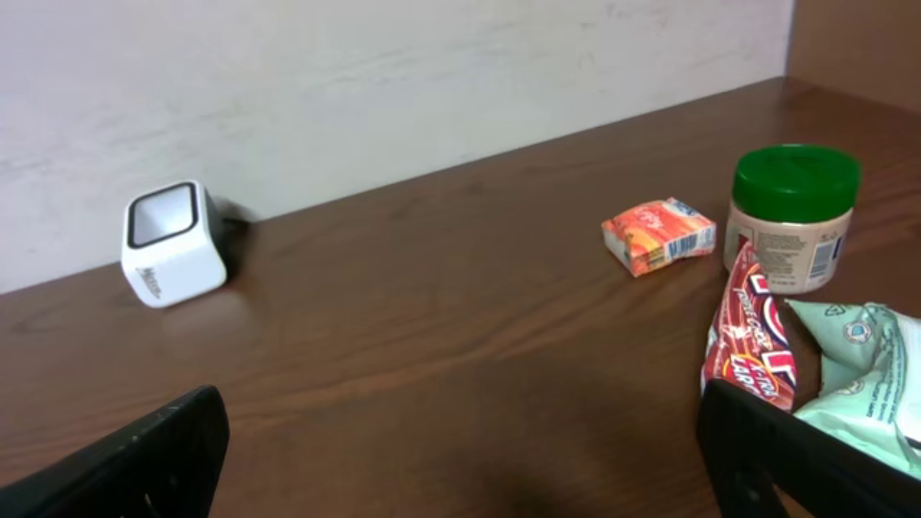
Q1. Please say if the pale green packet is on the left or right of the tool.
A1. Right.

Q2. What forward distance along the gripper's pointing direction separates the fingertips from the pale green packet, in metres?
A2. Around 0.091 m.

